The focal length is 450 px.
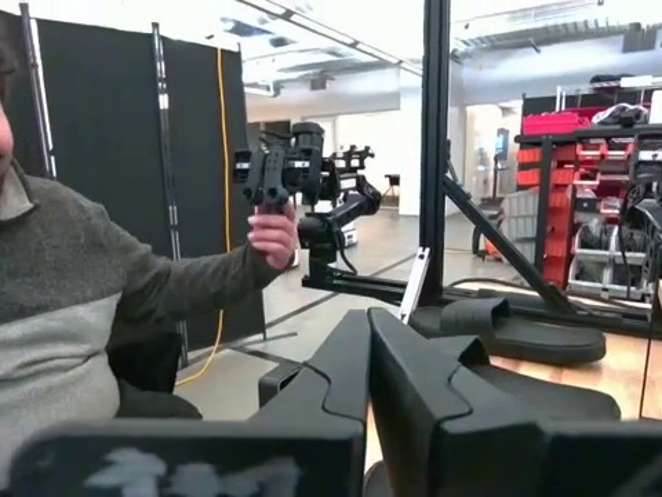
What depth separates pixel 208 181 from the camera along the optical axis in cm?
228.0

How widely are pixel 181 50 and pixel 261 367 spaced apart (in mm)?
1602

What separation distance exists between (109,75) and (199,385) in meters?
1.455

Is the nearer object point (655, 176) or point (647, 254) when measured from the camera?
point (655, 176)

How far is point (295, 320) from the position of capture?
113.24 inches

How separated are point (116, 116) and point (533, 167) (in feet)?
6.755

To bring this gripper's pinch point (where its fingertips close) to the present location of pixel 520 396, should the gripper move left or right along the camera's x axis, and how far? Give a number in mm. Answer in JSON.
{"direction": "right", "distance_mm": 175}

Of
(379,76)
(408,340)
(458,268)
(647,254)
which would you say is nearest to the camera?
(408,340)

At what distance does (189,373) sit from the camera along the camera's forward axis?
217.6 cm

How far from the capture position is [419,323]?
25.29 inches

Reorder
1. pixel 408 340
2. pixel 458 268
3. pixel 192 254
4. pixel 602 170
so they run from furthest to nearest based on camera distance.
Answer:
pixel 458 268 > pixel 192 254 > pixel 602 170 > pixel 408 340

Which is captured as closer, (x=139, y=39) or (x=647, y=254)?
(x=647, y=254)

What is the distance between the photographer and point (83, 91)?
1881 mm

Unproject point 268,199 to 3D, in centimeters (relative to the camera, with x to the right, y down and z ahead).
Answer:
(-9.7, -7.5, 68.2)

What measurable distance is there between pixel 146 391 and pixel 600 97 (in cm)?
358.0

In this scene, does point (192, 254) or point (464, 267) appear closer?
point (192, 254)

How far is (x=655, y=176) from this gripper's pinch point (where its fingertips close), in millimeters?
565

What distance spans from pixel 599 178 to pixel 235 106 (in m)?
1.774

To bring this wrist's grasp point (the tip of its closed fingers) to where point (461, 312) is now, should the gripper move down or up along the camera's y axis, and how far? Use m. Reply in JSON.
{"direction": "down", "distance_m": 0.068}

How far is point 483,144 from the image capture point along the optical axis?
468.9cm

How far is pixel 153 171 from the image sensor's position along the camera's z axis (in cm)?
210.3

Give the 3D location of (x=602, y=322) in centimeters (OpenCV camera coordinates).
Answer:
(39.7, 10.8, 65.2)

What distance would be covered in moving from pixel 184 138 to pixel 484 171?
3.498 meters

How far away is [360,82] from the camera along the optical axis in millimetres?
4767

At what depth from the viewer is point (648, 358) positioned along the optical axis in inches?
21.79

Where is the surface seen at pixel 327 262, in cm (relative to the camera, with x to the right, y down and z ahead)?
(-0.8, 2.9, 89.5)

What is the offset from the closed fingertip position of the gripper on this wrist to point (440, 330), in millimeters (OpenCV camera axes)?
(142, 94, 504)
